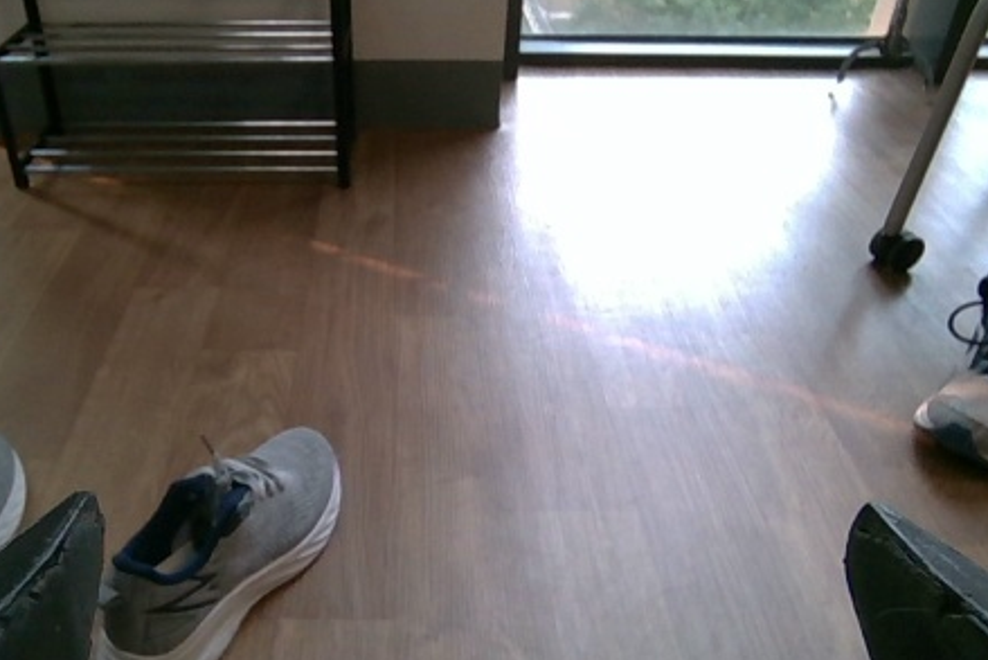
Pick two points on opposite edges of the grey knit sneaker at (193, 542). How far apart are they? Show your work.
True size: about 10.4 cm
Opposite edges: (158, 509), (255, 600)
Size in the image = sqrt((255 - 158)^2 + (600 - 509)^2) = 133 px
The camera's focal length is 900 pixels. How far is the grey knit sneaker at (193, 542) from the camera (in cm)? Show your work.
Distance = focal length * true size / size in the image = 900 * 10.4 / 133 = 70.4 cm
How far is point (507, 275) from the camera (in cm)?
113.1
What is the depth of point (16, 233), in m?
1.229
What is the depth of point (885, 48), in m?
1.872
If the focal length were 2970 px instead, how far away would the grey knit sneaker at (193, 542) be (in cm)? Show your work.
Distance = focal length * true size / size in the image = 2970 * 10.4 / 133 = 232.2 cm
